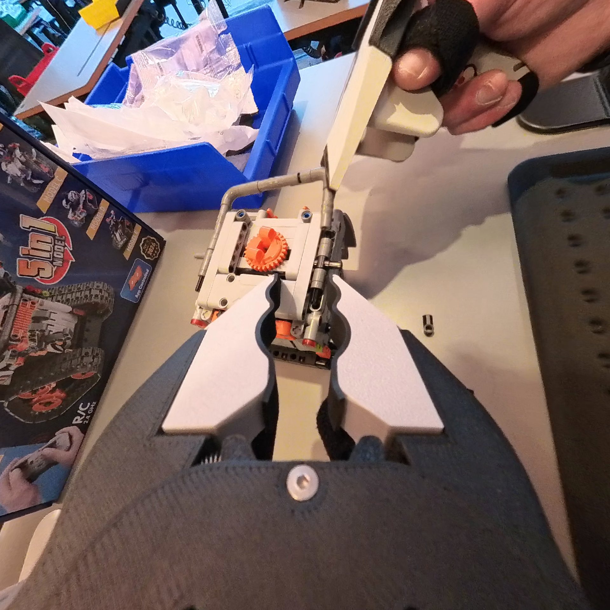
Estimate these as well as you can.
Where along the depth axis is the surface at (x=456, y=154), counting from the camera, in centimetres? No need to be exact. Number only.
26
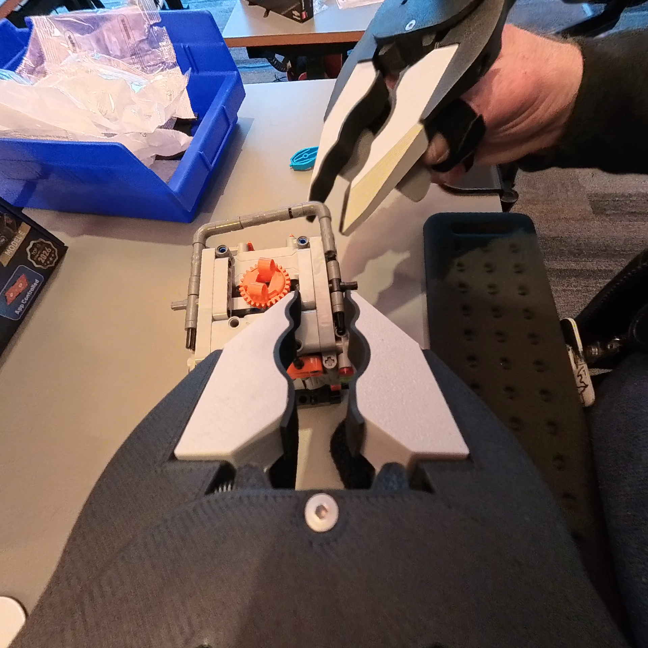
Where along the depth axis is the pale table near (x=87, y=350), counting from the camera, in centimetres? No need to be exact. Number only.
26
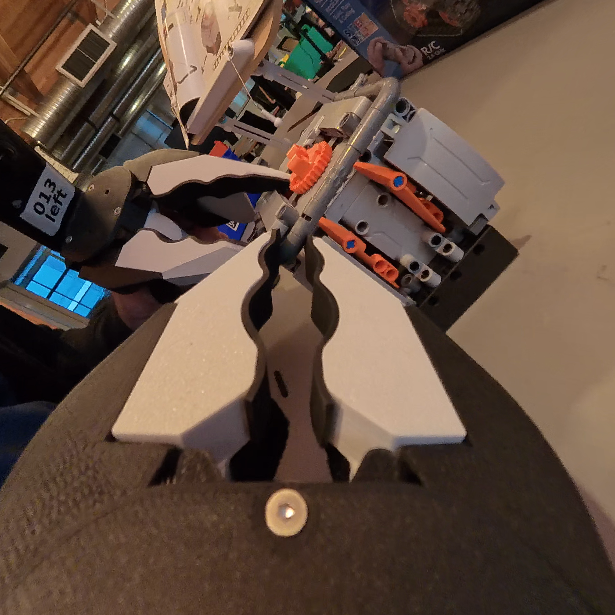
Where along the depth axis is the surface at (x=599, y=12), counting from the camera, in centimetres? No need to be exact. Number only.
21
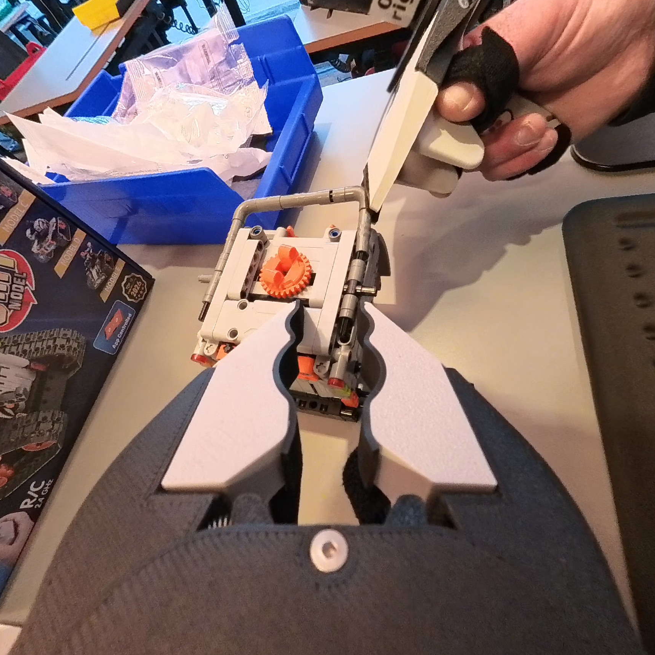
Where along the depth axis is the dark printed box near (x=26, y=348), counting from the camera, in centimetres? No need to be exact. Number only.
25
